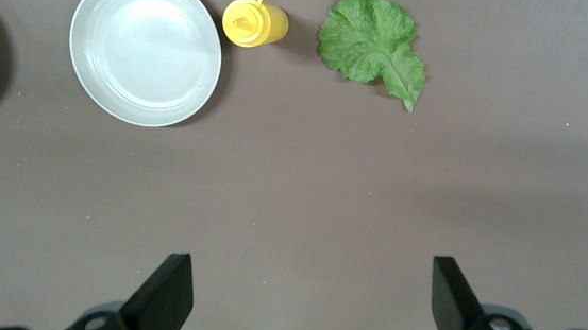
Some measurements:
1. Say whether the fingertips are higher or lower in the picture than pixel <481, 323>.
In the picture, the fingertips appear higher than pixel <481, 323>.
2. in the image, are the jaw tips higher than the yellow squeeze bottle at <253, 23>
No.
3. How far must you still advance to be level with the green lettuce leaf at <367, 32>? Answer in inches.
Around 14.7 in forward.
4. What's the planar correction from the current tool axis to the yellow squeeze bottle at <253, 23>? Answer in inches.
It's 2.8 in to the left and 4.7 in up.
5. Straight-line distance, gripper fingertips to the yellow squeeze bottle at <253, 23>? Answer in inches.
That's about 11.0 in.
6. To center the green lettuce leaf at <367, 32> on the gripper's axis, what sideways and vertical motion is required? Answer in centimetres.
To line the gripper up with the green lettuce leaf at <367, 32> in its own frame, it should move 4.5 cm to the right and 12.4 cm up.
